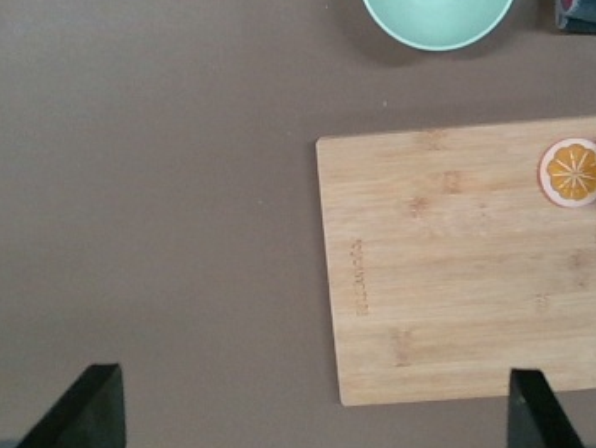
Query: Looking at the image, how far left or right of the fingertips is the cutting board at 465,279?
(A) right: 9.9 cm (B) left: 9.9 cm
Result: A
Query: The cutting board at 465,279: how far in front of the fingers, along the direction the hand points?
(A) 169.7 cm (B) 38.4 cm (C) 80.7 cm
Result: B
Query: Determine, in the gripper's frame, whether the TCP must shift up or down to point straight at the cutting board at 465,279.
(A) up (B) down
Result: B
